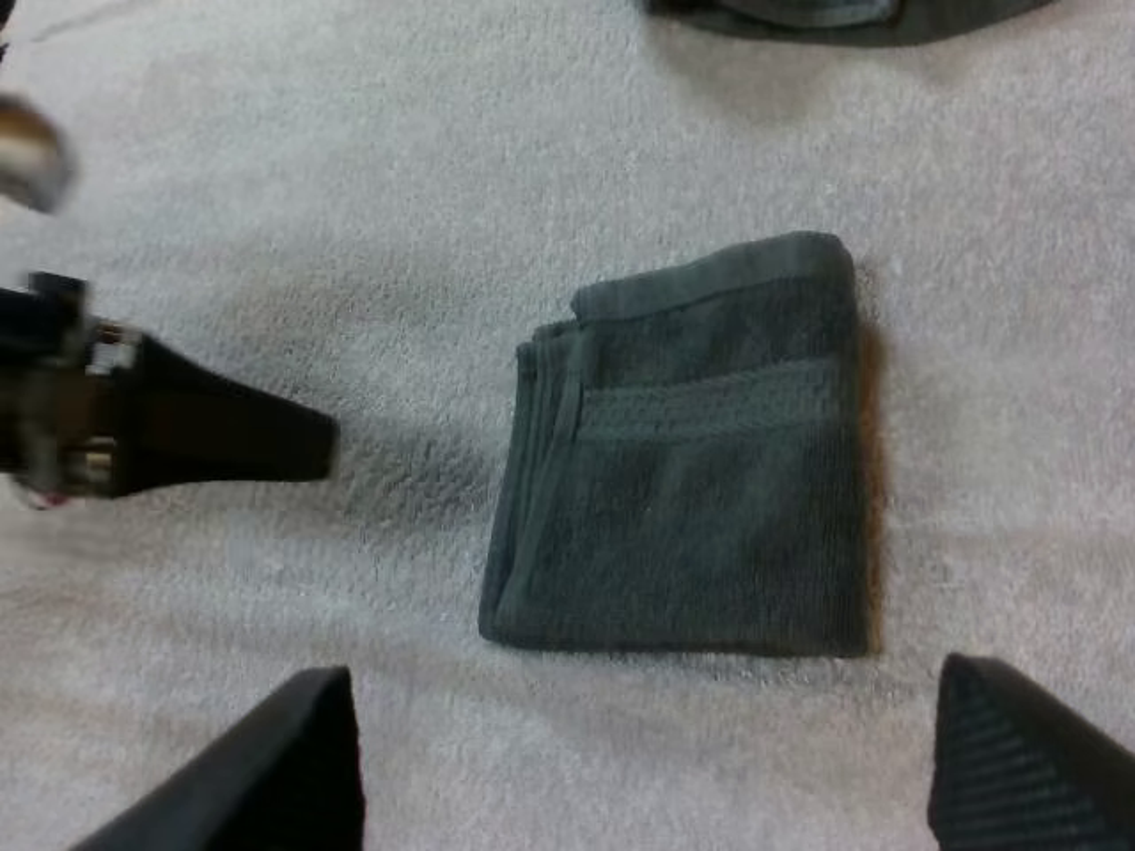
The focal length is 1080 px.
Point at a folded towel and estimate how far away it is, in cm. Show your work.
Position in the image: (692, 481)
Endpoints: (673, 266), (673, 651)
Apparent span = 651 - 266 = 385 px
Physical span ≈ 13.5 cm
Depth = focal length × physical span / apparent span = 1080 × 13.5 / 385 = 37.9 cm
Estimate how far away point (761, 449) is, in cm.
34.5
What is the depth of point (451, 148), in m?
0.475
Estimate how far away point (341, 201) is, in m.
0.494
